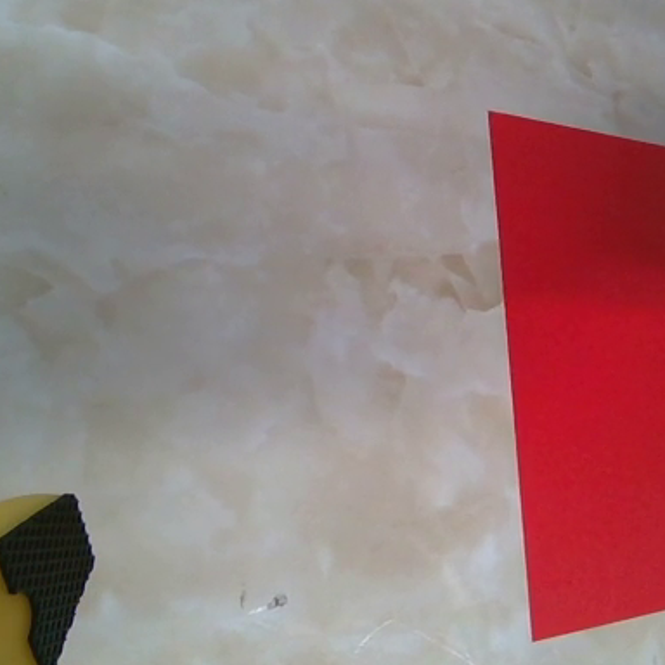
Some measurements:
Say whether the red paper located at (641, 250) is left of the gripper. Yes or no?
No.
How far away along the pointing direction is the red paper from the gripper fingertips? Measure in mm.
195 mm.
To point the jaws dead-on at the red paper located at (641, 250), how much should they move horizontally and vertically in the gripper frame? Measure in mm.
Right by 94 mm; down by 40 mm.
